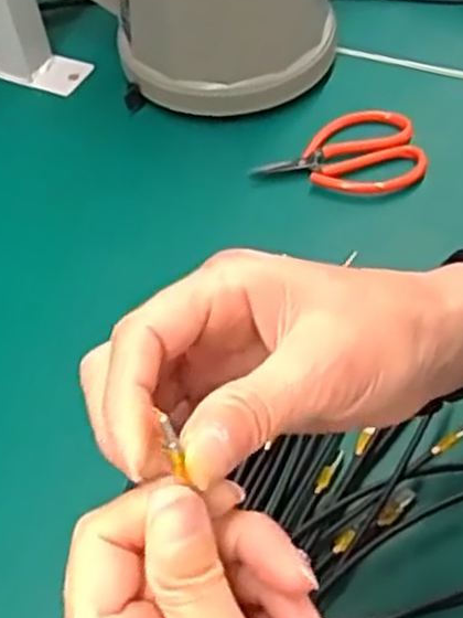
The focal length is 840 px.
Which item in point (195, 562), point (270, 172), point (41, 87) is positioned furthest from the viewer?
point (41, 87)

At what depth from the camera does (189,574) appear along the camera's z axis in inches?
9.06

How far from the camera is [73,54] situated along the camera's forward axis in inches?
26.02

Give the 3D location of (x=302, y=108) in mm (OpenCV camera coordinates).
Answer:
(52, -146, 595)

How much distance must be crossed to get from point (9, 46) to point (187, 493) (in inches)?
19.75

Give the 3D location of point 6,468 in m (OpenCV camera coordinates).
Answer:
(-0.136, 0.094, 0.534)

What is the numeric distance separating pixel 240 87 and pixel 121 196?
11.4 cm

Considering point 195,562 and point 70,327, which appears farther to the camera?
point 70,327

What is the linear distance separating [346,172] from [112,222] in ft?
0.55

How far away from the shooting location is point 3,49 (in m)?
0.64

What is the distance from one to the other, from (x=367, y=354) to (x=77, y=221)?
379 mm

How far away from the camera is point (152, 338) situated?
0.800 feet

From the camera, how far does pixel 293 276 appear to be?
0.26m

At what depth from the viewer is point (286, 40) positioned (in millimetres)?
590

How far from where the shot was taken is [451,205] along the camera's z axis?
59.8 cm

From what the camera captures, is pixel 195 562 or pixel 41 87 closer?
pixel 195 562

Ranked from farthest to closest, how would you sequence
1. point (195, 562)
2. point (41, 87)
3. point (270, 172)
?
point (41, 87) > point (270, 172) > point (195, 562)

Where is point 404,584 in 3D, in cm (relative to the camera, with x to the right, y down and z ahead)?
(8.4, 13.1, 41.9)

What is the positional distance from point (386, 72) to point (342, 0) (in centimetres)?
10.1

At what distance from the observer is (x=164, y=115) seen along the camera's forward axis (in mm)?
601

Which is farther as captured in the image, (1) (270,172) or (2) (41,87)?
(2) (41,87)

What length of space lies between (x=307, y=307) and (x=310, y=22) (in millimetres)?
384

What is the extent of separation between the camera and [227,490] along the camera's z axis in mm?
239
